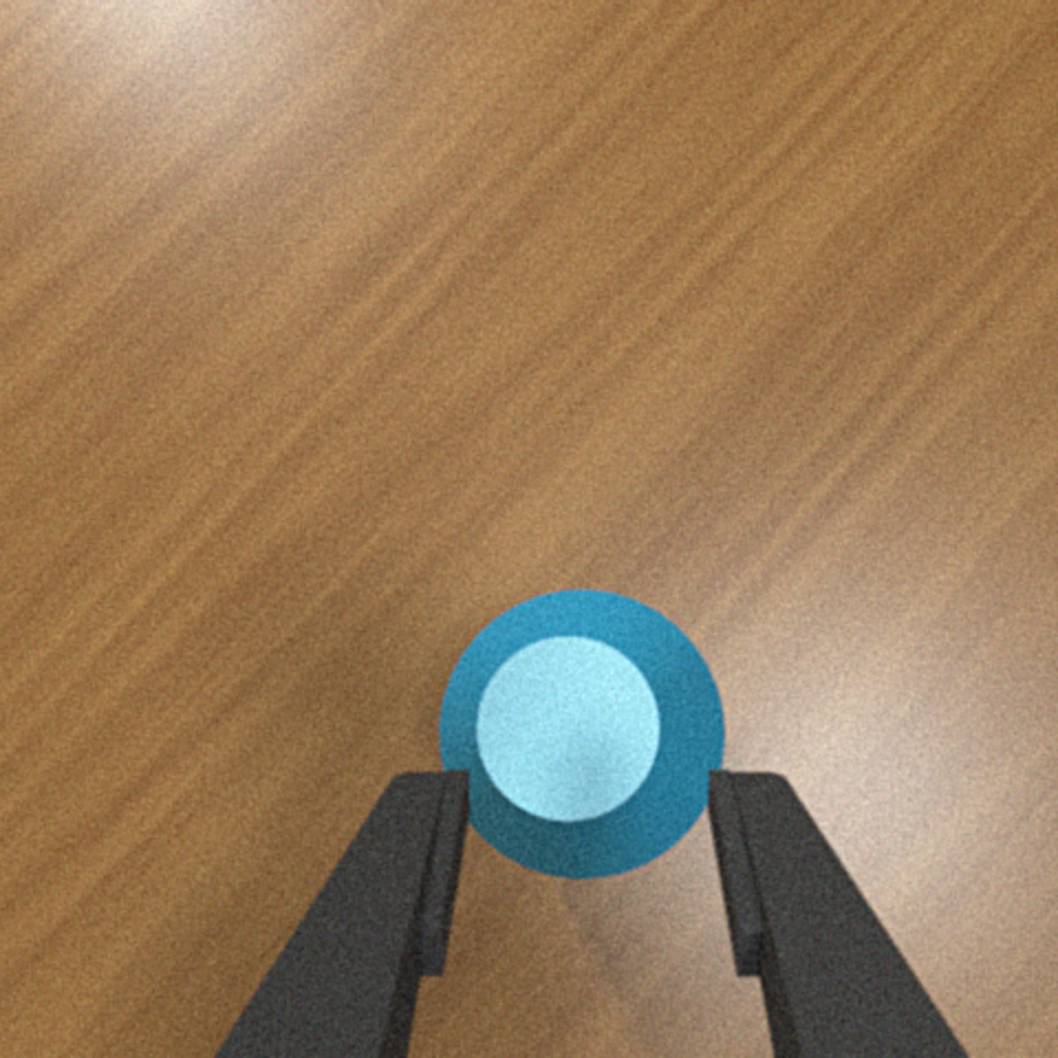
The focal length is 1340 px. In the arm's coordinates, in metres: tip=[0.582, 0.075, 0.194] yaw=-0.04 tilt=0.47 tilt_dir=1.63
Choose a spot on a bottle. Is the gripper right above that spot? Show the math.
Bottle: at (583, 732)
Where the gripper would land: (617, 774)
Error right in the image: about -0.005 m
Error up in the image: about 0.007 m
Image right, in the arm's axes = (cos(yaw), sin(yaw)) = (cos(-0.04), sin(-0.04)) = (0.999, -0.040)
Image up, in the arm's axes = (-sin(yaw), cos(yaw)) = (0.040, 0.999)
Move = error right * image right + error up * image up = -0.005 * (0.999, -0.040) + 0.007 * (0.040, 0.999) = (-0.005, 0.007) m
Target = tip + move = (0.582, 0.075) + (-0.005, 0.007) = (0.577, 0.082) m
Length of the move = sqrt((-0.005)^2 + 0.007^2) = 0.009 m
Lined up (within 0.02 m)? 0.009 < 0.02, so yes
